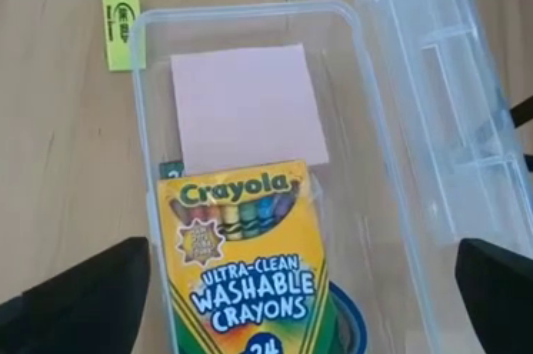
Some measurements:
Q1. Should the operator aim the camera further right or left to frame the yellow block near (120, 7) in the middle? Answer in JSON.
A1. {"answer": "left"}

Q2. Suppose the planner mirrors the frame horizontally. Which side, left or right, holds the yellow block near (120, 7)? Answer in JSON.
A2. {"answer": "right"}

